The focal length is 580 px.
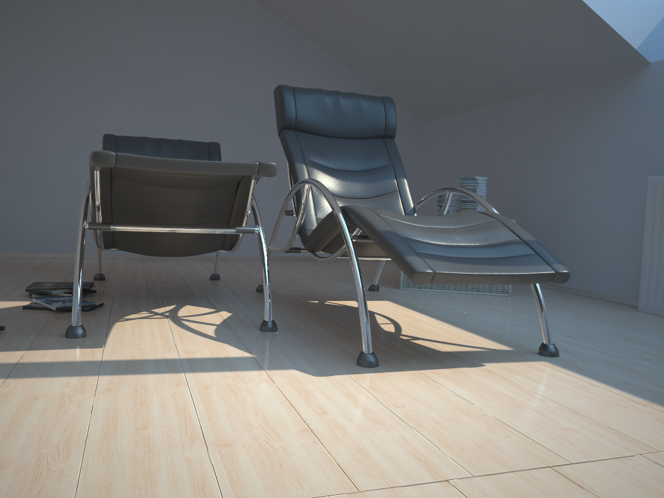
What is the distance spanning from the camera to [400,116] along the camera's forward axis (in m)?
6.14

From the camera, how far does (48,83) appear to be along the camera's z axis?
198 inches

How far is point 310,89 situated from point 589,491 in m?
2.74

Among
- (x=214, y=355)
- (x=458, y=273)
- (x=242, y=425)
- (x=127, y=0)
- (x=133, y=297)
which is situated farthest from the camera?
(x=127, y=0)

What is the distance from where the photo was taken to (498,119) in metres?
4.98

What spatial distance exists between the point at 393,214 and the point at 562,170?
2475mm

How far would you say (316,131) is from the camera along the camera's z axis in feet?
11.0

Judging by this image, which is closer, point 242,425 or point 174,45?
point 242,425

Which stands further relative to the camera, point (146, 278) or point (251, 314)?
point (146, 278)

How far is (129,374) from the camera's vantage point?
5.78 feet

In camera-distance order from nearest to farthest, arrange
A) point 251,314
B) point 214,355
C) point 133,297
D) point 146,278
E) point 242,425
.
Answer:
point 242,425
point 214,355
point 251,314
point 133,297
point 146,278

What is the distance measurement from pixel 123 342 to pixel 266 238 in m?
3.64

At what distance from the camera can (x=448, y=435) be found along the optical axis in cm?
138

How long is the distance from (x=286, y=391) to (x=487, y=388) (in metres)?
0.62

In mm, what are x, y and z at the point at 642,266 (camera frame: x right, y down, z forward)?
(1838, 102, 3399)

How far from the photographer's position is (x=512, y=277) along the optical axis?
1951 mm

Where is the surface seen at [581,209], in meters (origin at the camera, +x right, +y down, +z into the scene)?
(1.75, -0.28, 4.05)

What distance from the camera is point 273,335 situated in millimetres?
2379

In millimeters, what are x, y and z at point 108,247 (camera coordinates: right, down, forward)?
(-1107, -8, 2850)

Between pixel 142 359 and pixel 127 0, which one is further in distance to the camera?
pixel 127 0

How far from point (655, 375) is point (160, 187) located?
2.05 m

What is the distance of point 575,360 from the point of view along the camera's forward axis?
7.07 ft

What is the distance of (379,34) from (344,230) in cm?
325
